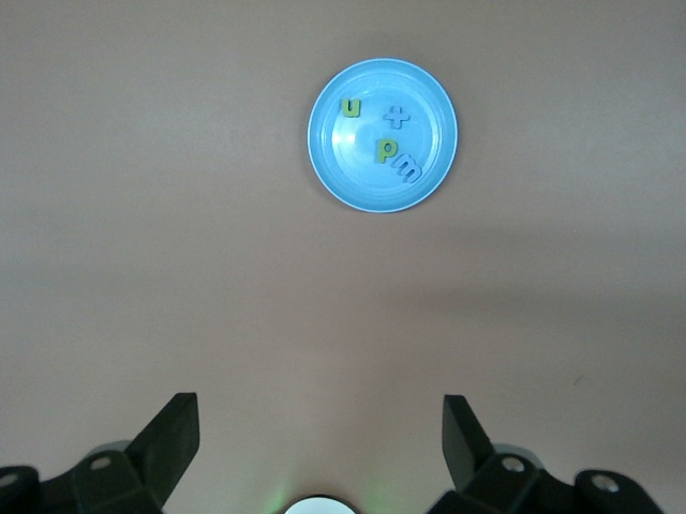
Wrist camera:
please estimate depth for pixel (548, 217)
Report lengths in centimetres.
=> 58.9 cm
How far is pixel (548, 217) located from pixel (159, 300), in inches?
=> 23.4 in
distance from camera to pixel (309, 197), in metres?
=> 0.602 m
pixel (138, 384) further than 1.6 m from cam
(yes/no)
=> No
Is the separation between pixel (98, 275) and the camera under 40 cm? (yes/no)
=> No
